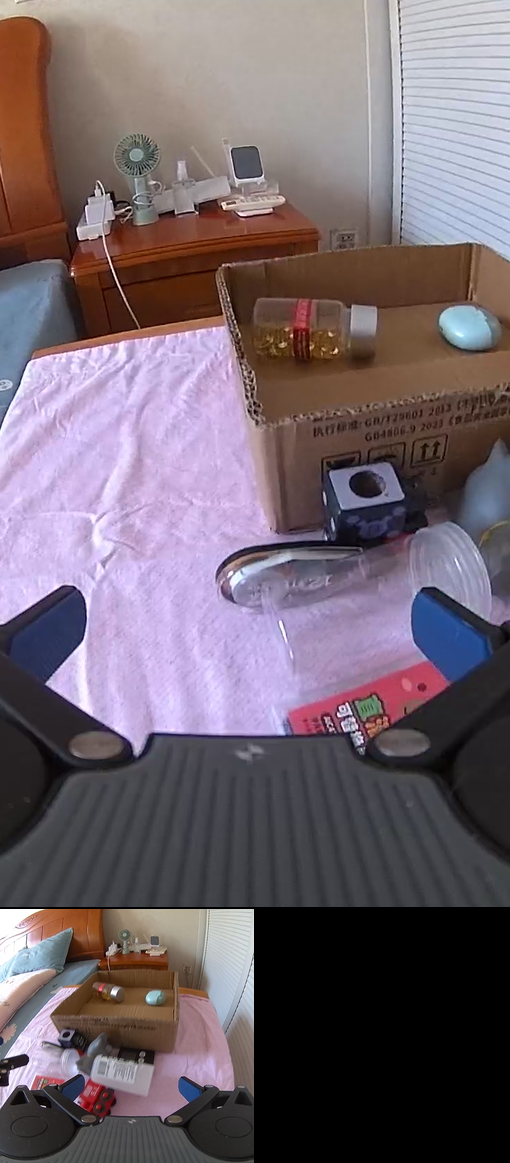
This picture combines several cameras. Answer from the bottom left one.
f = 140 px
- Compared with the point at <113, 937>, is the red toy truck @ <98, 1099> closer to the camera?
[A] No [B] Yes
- [B] Yes
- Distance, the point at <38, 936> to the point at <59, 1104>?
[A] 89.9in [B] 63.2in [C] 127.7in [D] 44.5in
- [B] 63.2in
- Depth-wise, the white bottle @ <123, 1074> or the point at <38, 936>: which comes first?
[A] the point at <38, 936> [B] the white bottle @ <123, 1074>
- [B] the white bottle @ <123, 1074>
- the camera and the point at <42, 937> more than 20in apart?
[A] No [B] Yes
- [B] Yes
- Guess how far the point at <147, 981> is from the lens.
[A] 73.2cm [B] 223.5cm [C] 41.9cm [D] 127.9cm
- [C] 41.9cm
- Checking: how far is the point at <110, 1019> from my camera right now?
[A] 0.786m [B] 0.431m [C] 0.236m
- [C] 0.236m
